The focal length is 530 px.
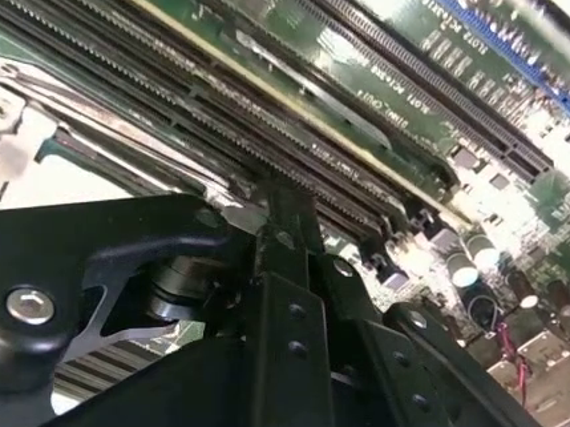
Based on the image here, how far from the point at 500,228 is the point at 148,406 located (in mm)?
144

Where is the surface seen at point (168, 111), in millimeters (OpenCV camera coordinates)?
(-33, -29, 147)

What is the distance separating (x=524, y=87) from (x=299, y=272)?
0.087m

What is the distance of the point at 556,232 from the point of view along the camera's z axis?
181mm

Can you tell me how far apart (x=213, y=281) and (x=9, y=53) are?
86mm

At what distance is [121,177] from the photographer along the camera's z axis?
6.07 inches

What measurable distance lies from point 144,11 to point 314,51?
4.5 cm

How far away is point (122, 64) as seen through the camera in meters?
0.139

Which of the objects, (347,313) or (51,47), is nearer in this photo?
(347,313)

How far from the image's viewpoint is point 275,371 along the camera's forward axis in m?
0.075

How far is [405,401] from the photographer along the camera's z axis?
82 mm

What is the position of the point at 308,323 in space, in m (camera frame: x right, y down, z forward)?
(0.004, 0.019, 0.090)

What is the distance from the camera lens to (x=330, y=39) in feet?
0.462

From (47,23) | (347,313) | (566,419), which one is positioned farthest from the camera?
(566,419)

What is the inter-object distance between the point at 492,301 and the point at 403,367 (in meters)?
0.107

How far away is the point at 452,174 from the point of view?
16.1 centimetres

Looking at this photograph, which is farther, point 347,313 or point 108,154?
point 108,154

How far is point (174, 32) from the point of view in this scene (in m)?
0.135

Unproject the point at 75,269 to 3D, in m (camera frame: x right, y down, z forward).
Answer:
(-0.032, 0.009, 0.078)

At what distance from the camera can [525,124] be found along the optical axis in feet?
0.517

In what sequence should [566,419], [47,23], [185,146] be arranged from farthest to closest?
1. [566,419]
2. [185,146]
3. [47,23]

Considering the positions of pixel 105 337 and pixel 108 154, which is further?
pixel 108 154

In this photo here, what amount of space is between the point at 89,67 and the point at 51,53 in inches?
0.41
